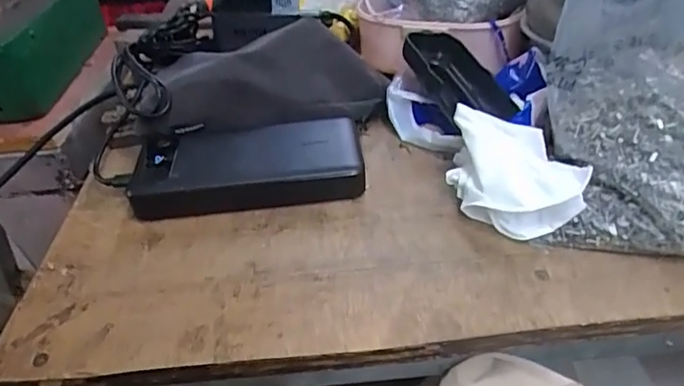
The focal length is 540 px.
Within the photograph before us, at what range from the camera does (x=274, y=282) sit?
1.012 feet

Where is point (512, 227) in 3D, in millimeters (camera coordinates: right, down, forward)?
(101, 21, 317)

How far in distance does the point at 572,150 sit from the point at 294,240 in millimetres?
179

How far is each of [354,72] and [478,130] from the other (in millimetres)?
146

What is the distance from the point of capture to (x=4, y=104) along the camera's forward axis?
0.542 m

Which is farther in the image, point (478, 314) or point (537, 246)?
point (537, 246)

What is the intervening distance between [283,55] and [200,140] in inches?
3.78

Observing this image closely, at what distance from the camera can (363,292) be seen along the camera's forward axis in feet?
0.977

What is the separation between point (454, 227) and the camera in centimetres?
33.2

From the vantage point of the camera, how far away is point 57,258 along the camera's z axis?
33.7 cm

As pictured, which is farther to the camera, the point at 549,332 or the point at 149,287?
the point at 149,287

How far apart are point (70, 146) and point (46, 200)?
65mm

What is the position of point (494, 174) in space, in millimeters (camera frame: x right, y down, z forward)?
(92, -11, 321)

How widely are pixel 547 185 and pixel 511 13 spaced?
19.6cm

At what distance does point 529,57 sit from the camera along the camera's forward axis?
15.26 inches

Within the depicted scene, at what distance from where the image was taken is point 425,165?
385 mm

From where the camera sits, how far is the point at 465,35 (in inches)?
16.84

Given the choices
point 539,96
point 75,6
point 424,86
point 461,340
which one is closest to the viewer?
point 461,340

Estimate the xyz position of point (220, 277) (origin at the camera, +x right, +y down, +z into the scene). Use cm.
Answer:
(-7.1, 5.0, 31.4)

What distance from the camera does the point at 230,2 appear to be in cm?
48.3

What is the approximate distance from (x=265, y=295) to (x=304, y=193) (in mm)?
81

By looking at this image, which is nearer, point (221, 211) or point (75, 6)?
point (221, 211)

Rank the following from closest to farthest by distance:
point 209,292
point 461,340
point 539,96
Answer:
1. point 461,340
2. point 209,292
3. point 539,96
